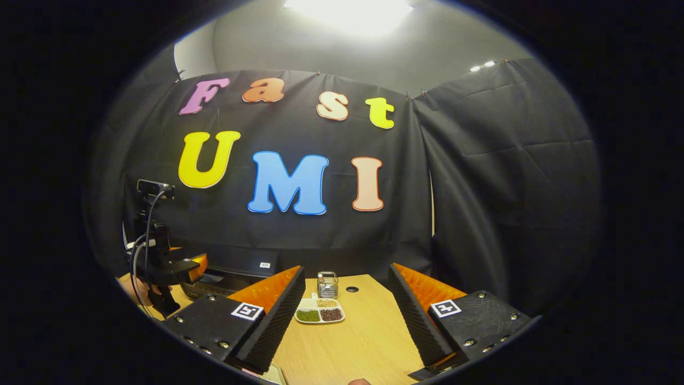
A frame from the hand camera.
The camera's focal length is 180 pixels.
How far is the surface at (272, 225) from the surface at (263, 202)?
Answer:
roughly 11.0 cm
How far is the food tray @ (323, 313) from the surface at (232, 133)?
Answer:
roughly 85.5 cm
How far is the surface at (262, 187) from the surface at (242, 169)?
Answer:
roughly 12.6 cm
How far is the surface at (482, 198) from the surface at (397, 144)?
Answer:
roughly 53.7 cm
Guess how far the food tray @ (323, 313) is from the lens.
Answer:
roughly 40.4 cm
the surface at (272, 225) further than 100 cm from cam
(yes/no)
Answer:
no
